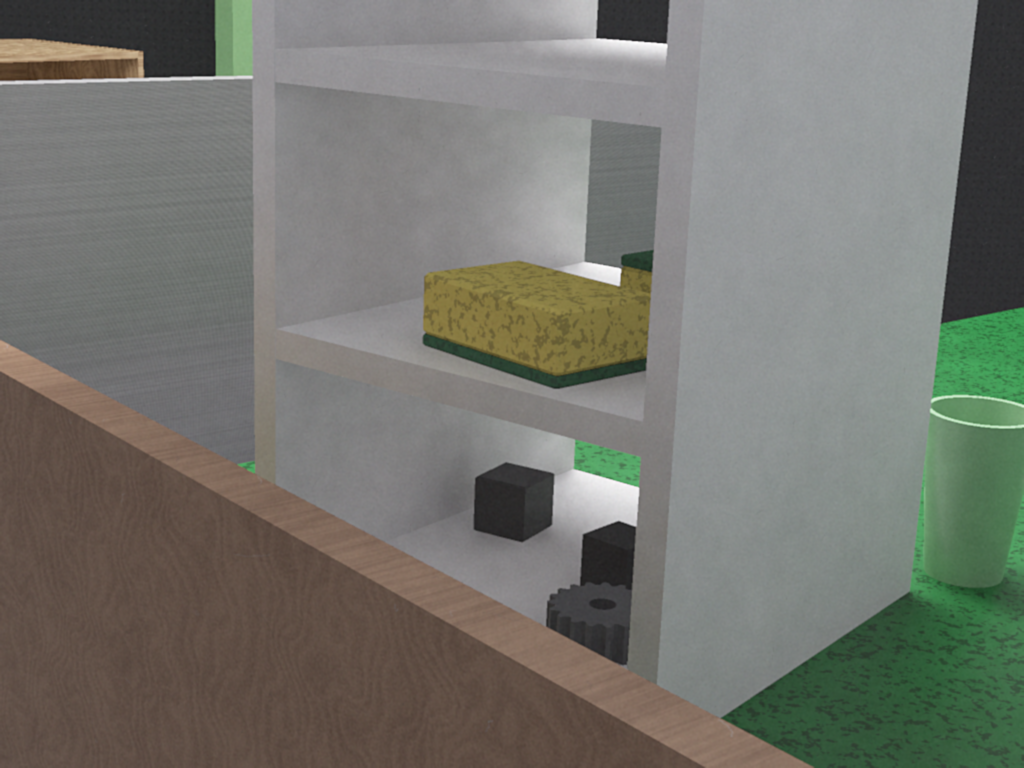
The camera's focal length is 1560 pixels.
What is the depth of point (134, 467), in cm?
55.5
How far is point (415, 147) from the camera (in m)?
0.851
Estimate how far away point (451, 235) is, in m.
0.890
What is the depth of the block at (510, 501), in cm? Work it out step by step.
Real size ≈ 4.6 cm
Endpoints: (474, 500), (552, 504)
Size in the image = √((552 - 474)² + (504 - 500)²) = 78 px
Distance = focal length · real size / size in the image = 1560 · 4.6 / 78 = 92.0 cm
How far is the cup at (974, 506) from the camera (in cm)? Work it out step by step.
Real size ≈ 11.4 cm
Endpoints: (974, 396), (974, 587)
Size in the image = 587 - 396 = 191 px
Distance = focal length · real size / size in the image = 1560 · 11.4 / 191 = 93.1 cm
